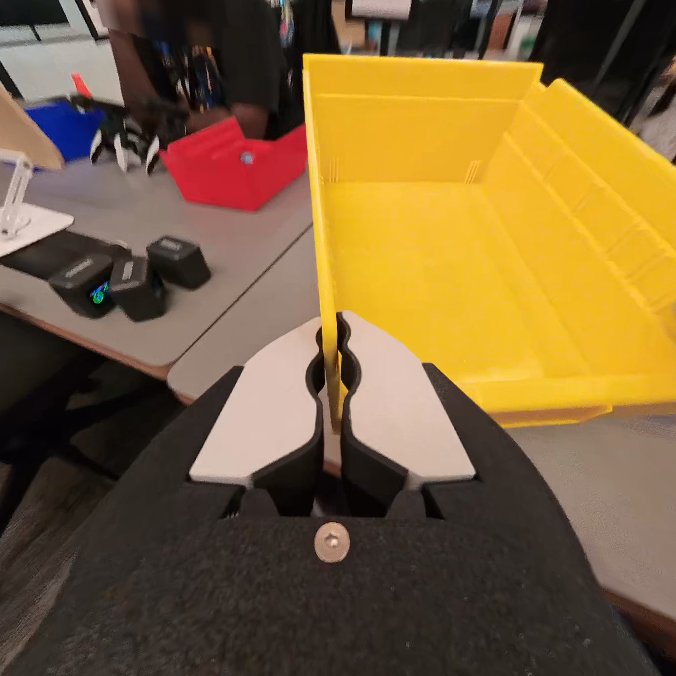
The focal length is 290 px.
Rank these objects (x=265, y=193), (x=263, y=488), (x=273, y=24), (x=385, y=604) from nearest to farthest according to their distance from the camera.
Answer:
(x=385, y=604) < (x=263, y=488) < (x=265, y=193) < (x=273, y=24)

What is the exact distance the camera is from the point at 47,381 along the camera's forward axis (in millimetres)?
543

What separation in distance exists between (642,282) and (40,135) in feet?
2.667

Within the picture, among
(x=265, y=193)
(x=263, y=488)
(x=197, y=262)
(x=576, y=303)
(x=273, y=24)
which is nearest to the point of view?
(x=263, y=488)

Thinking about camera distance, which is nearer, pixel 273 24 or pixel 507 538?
pixel 507 538

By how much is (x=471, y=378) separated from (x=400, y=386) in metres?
0.143

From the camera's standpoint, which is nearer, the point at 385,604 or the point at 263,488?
the point at 385,604

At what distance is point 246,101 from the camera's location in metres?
0.799

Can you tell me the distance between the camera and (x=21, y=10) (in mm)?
2223

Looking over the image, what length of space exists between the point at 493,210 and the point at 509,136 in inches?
2.69

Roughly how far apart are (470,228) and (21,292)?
65.9 cm

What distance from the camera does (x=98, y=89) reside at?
3.540 meters

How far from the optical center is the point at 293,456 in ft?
0.219

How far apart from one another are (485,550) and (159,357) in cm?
40.3

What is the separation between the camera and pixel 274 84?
84.7 cm

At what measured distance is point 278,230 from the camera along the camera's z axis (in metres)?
0.571

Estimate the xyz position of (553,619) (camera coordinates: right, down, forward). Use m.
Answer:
(0.030, 0.040, 0.041)

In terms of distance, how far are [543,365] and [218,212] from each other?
2.153 ft

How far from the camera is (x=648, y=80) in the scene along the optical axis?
1.291m

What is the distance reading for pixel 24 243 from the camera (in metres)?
0.553

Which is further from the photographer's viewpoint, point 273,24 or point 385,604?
point 273,24

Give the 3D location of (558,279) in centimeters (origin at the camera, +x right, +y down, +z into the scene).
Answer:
(17.8, -4.7, 23.8)

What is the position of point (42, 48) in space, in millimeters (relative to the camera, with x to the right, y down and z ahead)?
(-3093, -3029, 3054)
